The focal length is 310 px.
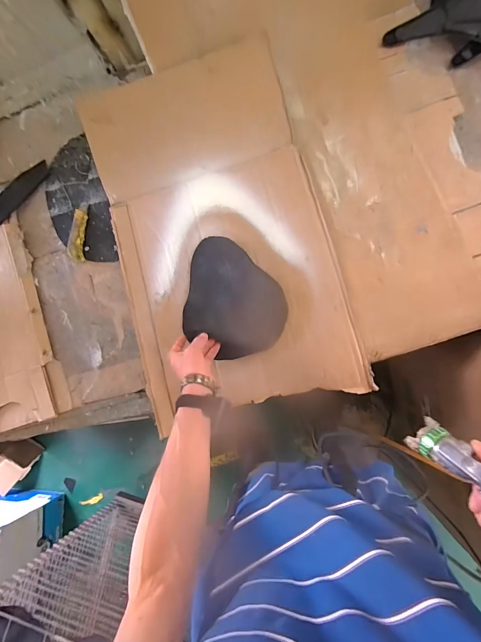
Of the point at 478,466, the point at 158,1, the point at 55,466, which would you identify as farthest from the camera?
the point at 55,466

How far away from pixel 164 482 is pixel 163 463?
2.7cm

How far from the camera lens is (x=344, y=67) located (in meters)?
0.718

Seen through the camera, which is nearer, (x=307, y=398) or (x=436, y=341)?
(x=436, y=341)

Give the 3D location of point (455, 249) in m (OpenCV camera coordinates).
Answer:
(0.439, -0.146, 0.630)

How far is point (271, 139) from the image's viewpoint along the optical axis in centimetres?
70.4

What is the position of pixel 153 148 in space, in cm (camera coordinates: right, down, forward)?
(-20.8, -41.4, 74.1)

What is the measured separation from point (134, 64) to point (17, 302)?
672 millimetres

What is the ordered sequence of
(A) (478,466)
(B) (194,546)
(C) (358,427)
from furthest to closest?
(C) (358,427), (B) (194,546), (A) (478,466)

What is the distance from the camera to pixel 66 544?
42.00 inches

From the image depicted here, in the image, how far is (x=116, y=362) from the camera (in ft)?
2.404

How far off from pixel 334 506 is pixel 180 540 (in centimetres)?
18.6

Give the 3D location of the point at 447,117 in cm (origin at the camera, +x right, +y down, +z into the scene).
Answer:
(44.9, -44.0, 66.9)

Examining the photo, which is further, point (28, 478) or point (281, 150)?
point (28, 478)

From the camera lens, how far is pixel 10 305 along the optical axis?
75.5 centimetres

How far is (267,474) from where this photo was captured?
528 mm

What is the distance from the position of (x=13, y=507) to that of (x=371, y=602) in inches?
71.65

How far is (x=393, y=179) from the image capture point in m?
0.660

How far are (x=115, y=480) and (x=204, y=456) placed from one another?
1.364 metres

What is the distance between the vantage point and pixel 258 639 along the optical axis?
24.5cm

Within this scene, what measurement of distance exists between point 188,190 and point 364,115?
0.433 meters

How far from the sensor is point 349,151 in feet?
2.261

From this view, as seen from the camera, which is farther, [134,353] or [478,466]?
[134,353]
